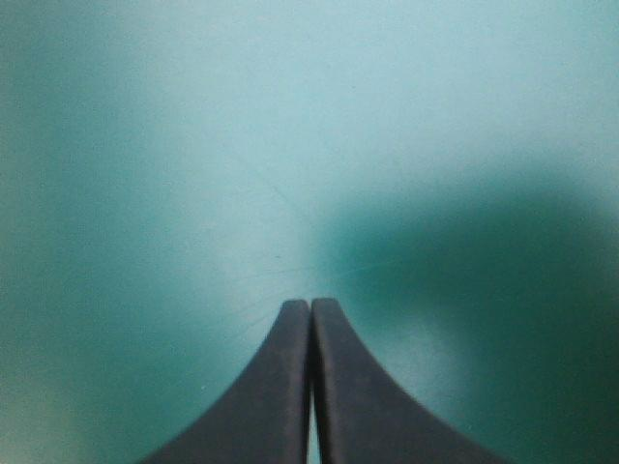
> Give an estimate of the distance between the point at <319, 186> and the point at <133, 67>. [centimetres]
16.8 centimetres
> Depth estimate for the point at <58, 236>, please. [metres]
0.327 metres
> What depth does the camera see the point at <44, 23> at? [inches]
14.3 inches
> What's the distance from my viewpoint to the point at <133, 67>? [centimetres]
36.7 centimetres
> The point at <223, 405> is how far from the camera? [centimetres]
7.4 centimetres
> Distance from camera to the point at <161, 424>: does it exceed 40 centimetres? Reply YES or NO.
NO
